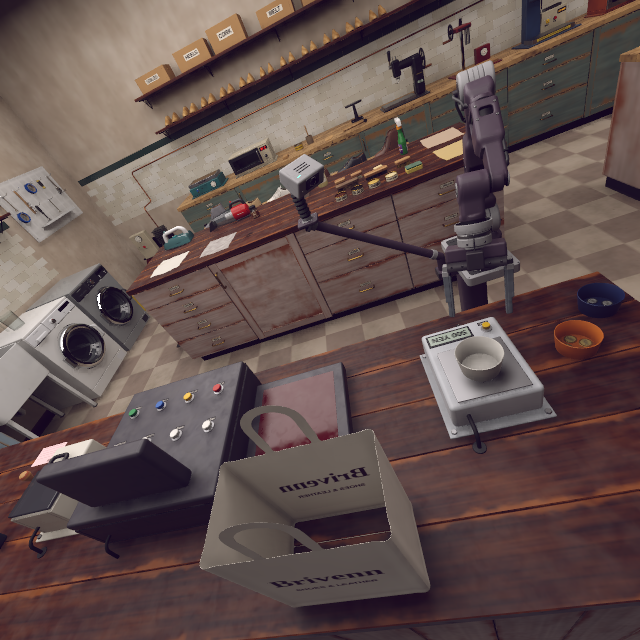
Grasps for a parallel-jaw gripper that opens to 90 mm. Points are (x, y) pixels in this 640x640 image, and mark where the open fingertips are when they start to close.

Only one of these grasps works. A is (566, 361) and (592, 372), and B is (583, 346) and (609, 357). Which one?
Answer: B

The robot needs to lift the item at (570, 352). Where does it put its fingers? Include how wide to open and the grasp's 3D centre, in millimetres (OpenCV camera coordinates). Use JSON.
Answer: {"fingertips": [[551, 344], [597, 358]], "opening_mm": 90, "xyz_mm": [592, 73, 745]}

